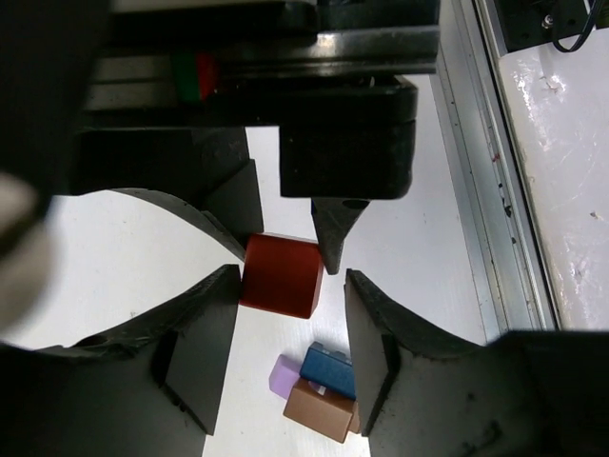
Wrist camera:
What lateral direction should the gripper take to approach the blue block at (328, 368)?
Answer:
right
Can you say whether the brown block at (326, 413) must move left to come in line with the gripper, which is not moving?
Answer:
yes
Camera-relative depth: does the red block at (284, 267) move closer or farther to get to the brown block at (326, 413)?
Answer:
farther
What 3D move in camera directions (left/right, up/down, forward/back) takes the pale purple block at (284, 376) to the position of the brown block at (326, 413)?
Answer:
right by 4.0 centimetres, then down by 1.7 centimetres, then back by 4.1 centimetres
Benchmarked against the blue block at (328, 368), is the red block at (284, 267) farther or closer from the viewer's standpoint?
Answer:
closer
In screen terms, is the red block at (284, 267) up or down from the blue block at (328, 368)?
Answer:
up
